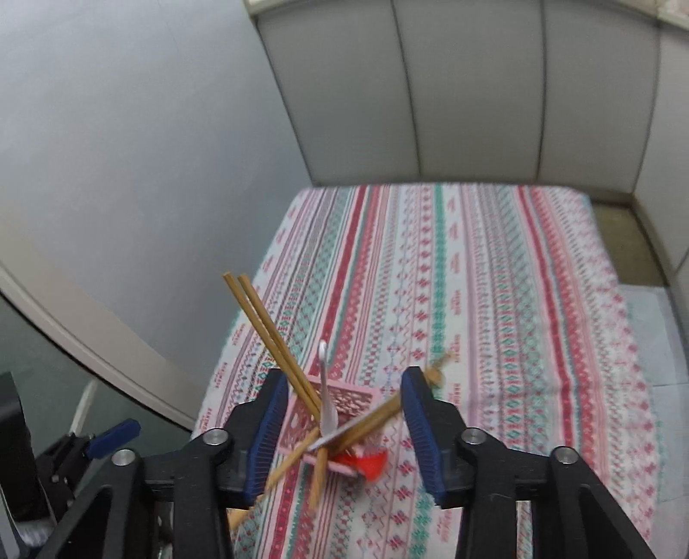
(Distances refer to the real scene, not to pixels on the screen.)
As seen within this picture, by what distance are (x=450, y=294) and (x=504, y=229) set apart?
0.526ft

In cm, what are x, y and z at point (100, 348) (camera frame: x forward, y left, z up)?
(32.1, 34.5, -9.2)

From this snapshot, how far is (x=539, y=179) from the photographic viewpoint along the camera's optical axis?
0.77m

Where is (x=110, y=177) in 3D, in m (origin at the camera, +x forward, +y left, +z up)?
(0.362, 0.377, 0.174)

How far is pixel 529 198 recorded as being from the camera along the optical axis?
45.5cm

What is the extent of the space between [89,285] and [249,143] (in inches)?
20.51

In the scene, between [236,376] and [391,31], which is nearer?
[236,376]

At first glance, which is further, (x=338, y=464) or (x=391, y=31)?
(x=391, y=31)

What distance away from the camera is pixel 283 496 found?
0.864 ft

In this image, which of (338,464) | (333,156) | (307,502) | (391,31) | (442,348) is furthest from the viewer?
(333,156)

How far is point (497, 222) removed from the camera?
44.0 centimetres

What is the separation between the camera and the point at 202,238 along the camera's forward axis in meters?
0.59

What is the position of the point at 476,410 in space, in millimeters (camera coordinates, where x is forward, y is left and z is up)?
(276, -143, -135)

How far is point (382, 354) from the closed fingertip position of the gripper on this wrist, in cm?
23.3

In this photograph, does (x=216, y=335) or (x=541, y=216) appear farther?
(x=216, y=335)

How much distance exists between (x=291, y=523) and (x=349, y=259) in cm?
37.7

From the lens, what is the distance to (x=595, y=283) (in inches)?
12.38

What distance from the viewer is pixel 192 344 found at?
580 millimetres

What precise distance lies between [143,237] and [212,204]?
0.20m

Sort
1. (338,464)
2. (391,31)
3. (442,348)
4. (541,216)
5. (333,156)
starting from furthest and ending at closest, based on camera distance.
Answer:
(333,156) → (391,31) → (541,216) → (442,348) → (338,464)

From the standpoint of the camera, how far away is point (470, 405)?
0.922 ft

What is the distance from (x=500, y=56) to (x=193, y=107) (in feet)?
2.47

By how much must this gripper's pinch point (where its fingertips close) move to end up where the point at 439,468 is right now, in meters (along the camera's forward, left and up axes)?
(-0.070, -0.022, -0.007)

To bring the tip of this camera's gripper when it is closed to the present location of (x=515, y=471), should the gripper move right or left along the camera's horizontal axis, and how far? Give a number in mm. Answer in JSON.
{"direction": "right", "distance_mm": 41}

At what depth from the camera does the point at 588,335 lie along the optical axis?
27.7 centimetres

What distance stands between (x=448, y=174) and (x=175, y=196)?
768 millimetres

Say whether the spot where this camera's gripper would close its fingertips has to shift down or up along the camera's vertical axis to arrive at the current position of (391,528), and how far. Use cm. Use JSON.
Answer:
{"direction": "down", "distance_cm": 20.7}
